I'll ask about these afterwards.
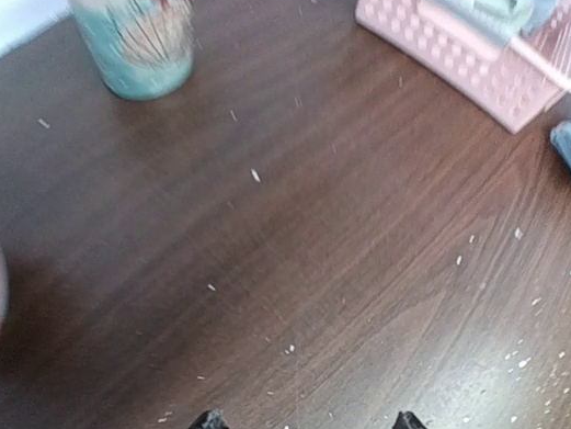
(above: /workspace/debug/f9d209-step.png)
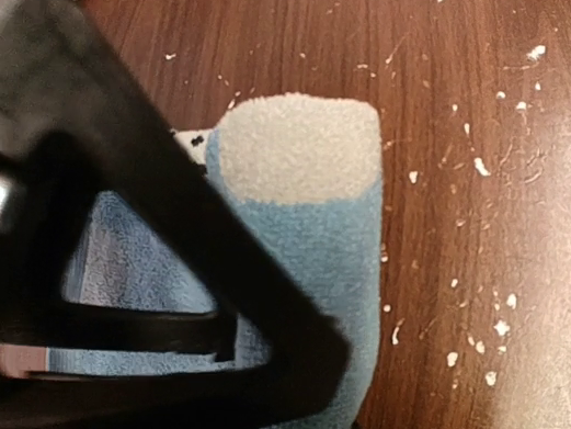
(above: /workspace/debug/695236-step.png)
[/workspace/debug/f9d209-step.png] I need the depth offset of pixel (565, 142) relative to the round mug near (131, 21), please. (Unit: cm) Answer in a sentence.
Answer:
Taking the round mug near (131, 21) as the reference, pixel (565, 142) is farther away by 8.9 cm.
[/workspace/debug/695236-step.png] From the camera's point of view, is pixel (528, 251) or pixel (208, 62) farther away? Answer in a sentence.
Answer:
Of pixel (208, 62) and pixel (528, 251), the camera is farther from pixel (208, 62).
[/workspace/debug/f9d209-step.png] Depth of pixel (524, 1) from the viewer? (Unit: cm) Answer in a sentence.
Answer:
In camera coordinates, pixel (524, 1) has a depth of 30.4 cm.
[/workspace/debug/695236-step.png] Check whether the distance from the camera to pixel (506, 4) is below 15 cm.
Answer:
yes
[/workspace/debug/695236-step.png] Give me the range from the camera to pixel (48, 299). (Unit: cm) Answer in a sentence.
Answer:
The camera sees pixel (48, 299) at a depth of 8.1 cm.
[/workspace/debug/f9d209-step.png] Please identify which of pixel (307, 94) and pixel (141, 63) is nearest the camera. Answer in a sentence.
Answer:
Pixel (307, 94) and pixel (141, 63) differ in depth, and the closer of them is pixel (141, 63).
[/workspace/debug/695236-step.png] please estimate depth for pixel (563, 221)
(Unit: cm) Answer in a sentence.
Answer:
Seen from the camera, pixel (563, 221) lies at a depth of 8.5 cm.
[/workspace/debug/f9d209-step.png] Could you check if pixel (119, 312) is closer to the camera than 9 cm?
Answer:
no
